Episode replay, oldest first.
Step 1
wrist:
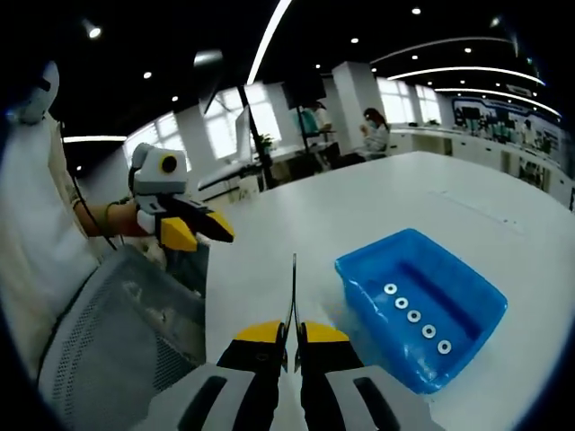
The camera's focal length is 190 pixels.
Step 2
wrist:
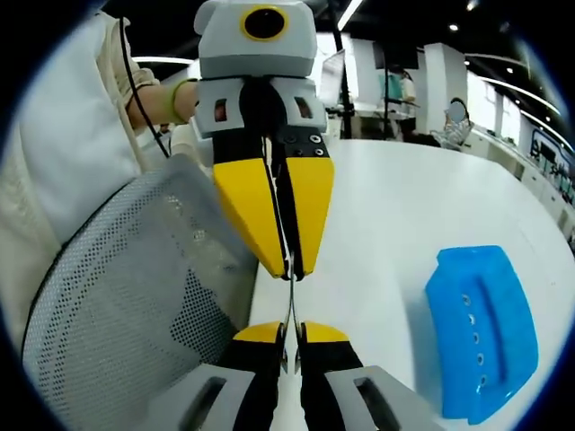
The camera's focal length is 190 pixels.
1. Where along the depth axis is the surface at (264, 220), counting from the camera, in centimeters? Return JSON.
{"answer_cm": 6.5}
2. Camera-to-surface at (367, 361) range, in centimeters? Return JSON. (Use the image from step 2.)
{"answer_cm": 12.4}
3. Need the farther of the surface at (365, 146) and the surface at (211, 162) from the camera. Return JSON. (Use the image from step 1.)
{"answer": "surface at (211, 162)"}
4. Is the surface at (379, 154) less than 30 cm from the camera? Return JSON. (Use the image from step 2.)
{"answer": false}
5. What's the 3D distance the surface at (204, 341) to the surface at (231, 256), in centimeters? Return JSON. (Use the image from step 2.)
{"answer_cm": 10.3}
